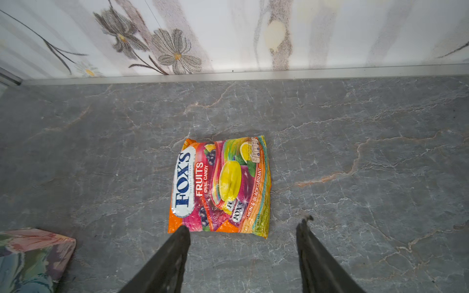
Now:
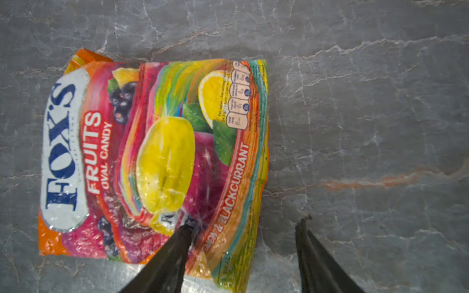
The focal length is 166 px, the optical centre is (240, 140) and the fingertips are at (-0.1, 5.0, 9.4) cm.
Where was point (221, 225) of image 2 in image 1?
[254, 202]
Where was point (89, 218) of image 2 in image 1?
[195, 209]
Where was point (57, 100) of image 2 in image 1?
[182, 159]
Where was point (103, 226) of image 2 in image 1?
[201, 212]
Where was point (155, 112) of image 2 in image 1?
[224, 160]
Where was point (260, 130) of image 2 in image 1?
[265, 163]
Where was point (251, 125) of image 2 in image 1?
[261, 161]
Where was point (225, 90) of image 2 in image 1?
[249, 148]
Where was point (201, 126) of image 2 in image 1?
[242, 163]
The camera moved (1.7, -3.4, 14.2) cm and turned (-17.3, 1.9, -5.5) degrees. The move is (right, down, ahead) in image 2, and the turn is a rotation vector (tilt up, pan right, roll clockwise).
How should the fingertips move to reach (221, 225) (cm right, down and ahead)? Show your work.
Same point in image 1: (254, 202)
Lens distortion: small
Without the rotation = (254, 202) rotated by (17.3, -1.9, 5.5) degrees = (244, 150)
Disparity in y = 150 - 225 = -75 px
Pixels from centre = 150 - 140 = 10 px
Depth = (focal length × move down - pixels from centre × move ahead) / disparity = (166 × (-3.4) - 10 × 14.2) / (-75) = (-564.4 - 142) / (-75) = -706.4 / (-75) = 9.4 cm
Right of the camera ≈ -1.1 cm
Down from the camera ≈ 4.5 cm
From the fingertips = (right, down, depth) - fingertips = (-1.1, 4.5, 9.4) - (-0.1, 5.0, 9.4) = (-1.0, -0.5, 0.0) cm
Would closing now pinch that exact spot? yes
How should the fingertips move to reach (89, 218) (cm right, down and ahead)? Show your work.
Same point in image 1: (195, 209)
Lens distortion: small
Without the rotation = (195, 209) rotated by (17.3, -1.9, 5.5) degrees = (189, 151)
Disparity in x = 189 - 89 = 100 px
Pixels from centre = 189 - 240 = -51 px
Depth = (focal length × move right - pixels from centre × move ahead) / disparity = (166 × 1.7 - (-51) × 14.2) / 100 = (282.2 - (-724.2)) / 100 = 1006.4 / 100 = 10.1 cm
Right of the camera ≈ -9.2 cm
Down from the camera ≈ 4.5 cm
From the fingertips = (right, down, depth) - fingertips = (-9.2, 4.5, 10.1) - (-0.1, 5.0, 9.4) = (-9.1, -0.5, 0.7) cm
Would closing now pinch that exact spot? no
